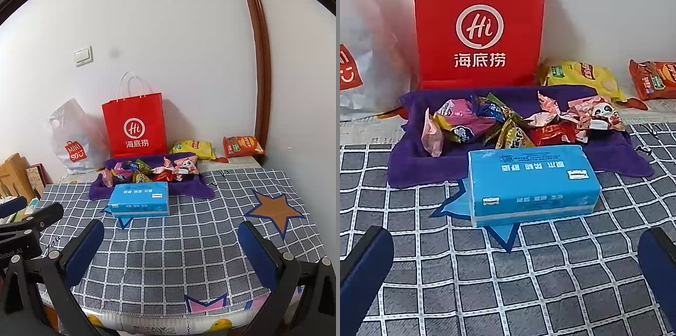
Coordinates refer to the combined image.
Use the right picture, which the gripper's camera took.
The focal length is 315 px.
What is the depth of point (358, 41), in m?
0.45
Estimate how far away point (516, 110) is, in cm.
58.8
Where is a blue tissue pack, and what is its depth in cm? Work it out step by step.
Pixel: (532, 184)
Edge pixels: (471, 188), (595, 178)
Size in the image = sqrt((595 - 471)^2 + (188 - 178)^2) = 124 px
True size ≈ 15.3 cm
Distance from the camera = focal length * true size / size in the image = 315 * 15.3 / 124 = 38.9 cm
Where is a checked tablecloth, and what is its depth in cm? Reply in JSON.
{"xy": [470, 299], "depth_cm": 29.6}
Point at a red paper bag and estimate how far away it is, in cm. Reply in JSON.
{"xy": [481, 23], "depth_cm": 52.7}
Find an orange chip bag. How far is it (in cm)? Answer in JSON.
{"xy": [664, 80], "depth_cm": 69.9}
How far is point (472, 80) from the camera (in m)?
0.59
